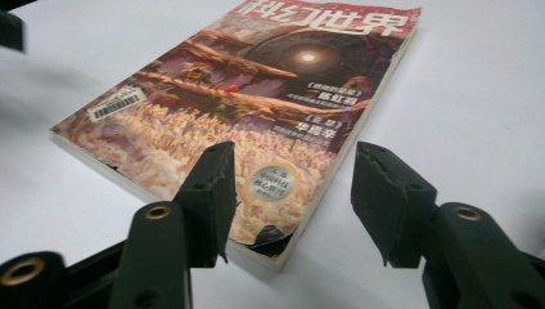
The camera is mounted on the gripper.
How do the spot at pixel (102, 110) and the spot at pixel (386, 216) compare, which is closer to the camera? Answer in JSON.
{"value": "spot at pixel (386, 216)"}

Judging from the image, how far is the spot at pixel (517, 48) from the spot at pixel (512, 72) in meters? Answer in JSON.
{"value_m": 0.041}

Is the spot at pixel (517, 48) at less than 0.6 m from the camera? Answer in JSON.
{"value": true}

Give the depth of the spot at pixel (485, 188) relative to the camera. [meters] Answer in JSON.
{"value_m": 0.150}

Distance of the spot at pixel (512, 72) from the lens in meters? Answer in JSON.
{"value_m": 0.213}

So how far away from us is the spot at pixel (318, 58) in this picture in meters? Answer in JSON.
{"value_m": 0.224}

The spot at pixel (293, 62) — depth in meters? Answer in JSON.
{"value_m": 0.222}

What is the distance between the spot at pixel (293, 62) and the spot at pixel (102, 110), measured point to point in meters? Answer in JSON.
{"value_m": 0.148}

